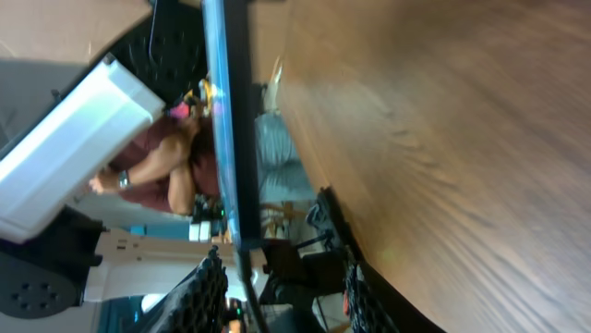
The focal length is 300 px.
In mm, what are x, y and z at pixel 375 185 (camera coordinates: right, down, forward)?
(120, 29, 436)

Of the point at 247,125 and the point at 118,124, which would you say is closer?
the point at 247,125

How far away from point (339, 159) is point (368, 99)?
0.126m

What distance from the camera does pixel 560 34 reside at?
22.0 cm

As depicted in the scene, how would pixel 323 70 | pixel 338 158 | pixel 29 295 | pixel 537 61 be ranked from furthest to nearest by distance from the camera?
pixel 323 70, pixel 338 158, pixel 29 295, pixel 537 61

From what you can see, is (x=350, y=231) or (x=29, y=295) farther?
(x=350, y=231)

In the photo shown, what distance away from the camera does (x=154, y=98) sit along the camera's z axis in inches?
9.26

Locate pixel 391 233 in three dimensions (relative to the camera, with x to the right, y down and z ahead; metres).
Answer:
(0.133, 0.092, 0.405)

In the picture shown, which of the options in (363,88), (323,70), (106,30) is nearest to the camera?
(363,88)

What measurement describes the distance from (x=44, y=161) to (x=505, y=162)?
0.385m

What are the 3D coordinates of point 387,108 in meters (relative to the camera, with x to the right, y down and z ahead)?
(0.128, -0.077, 0.406)

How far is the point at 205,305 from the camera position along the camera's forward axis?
0.231 ft

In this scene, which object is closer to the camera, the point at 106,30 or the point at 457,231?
the point at 457,231

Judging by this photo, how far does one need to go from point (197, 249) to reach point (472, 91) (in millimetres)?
342

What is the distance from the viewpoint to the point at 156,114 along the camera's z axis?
24.3 cm

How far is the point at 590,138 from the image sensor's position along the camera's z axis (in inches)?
8.08

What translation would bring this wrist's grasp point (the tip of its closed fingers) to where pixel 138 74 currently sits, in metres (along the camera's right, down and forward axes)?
(-0.117, -0.104, 0.131)

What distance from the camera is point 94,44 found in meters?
0.637

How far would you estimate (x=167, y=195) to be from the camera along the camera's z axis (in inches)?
43.25

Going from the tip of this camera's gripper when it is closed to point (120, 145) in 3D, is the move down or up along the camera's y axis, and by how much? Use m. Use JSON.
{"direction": "up", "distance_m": 0.051}

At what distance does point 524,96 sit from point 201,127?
1.022 m

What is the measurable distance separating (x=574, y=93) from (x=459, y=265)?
0.181 m

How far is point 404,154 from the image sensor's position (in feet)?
1.242

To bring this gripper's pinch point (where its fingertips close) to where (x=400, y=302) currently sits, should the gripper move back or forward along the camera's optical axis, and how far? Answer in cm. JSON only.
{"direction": "back", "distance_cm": 2.9}

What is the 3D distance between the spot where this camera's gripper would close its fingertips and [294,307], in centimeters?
36.4

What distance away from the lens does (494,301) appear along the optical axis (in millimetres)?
270

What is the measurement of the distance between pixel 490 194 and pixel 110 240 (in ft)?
1.270
